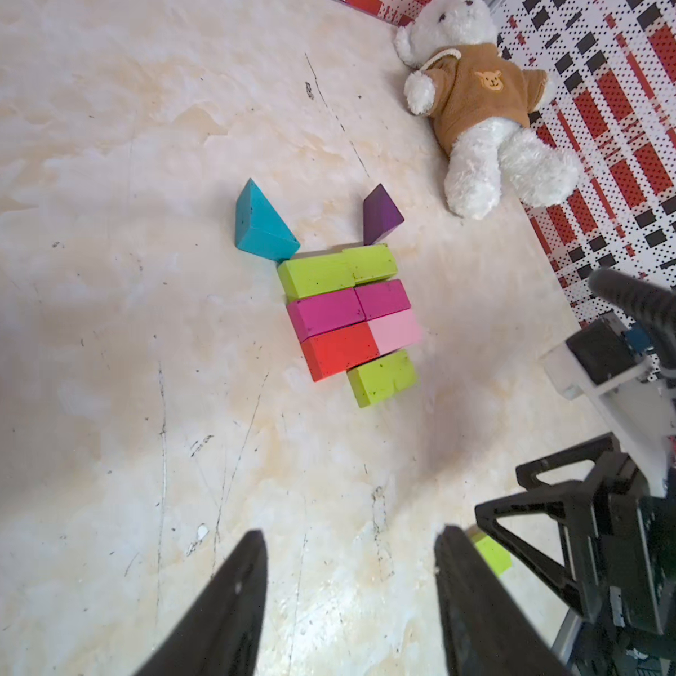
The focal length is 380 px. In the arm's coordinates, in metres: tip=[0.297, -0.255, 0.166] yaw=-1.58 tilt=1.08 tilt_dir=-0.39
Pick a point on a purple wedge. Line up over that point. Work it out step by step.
Purple wedge: pixel (381, 217)
Spot straight below the gripper: (190, 551)
Error right in the image ≈ 0.114 m
Error up in the image ≈ 0.259 m
Image right, in the arm's axes = (cos(yaw), sin(yaw)) = (cos(-1.58), sin(-1.58)) = (-0.009, -1.000)
Image up, in the arm's axes = (-sin(yaw), cos(yaw)) = (1.000, -0.009)
Move = error right * image right + error up * image up = 0.114 * (-0.009, -1.000) + 0.259 * (1.000, -0.009) = (0.258, -0.116) m
New position = tip + move = (0.297, -0.255) + (0.258, -0.116) = (0.555, -0.371) m
Length of the move = sqrt(0.258^2 + (-0.116)^2) = 0.283 m
Lined up to begin with (within 0.02 m)? 0.283 >= 0.02, so no
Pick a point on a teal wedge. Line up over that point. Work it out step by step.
Teal wedge: pixel (262, 226)
Spot straight below the gripper: (190, 551)
Error right in the image ≈ 0.003 m
Error up in the image ≈ 0.190 m
Image right, in the arm's axes = (cos(yaw), sin(yaw)) = (cos(-1.58), sin(-1.58)) = (-0.009, -1.000)
Image up, in the arm's axes = (-sin(yaw), cos(yaw)) = (1.000, -0.009)
Move = error right * image right + error up * image up = 0.003 * (-0.009, -1.000) + 0.190 * (1.000, -0.009) = (0.190, -0.005) m
New position = tip + move = (0.297, -0.255) + (0.190, -0.005) = (0.487, -0.260) m
Length of the move = sqrt(0.190^2 + (-0.005)^2) = 0.190 m
Lined up to begin with (within 0.02 m)? 0.190 >= 0.02, so no
